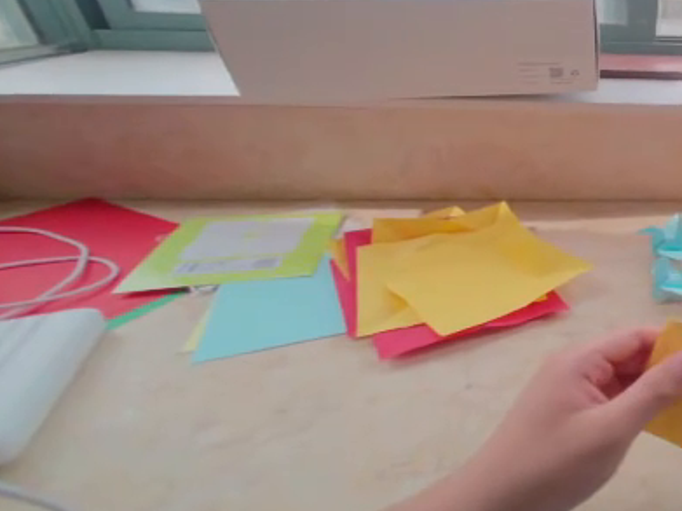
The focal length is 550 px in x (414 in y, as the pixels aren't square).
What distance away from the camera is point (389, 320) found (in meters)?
0.490

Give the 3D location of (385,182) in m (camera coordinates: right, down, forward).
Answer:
(0.042, -0.108, 0.709)

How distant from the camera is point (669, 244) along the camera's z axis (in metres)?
0.475

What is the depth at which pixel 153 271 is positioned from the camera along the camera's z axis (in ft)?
2.168

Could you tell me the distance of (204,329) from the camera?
556 millimetres

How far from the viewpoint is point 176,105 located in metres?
0.710

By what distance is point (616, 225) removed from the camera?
1.838ft

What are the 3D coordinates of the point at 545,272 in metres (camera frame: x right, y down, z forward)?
(0.160, 0.029, 0.484)

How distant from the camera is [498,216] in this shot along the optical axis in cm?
57.9

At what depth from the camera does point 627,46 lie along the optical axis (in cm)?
68.9

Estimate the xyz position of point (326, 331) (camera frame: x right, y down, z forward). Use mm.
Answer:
(-6, 77, 512)

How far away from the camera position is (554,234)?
58.0 cm
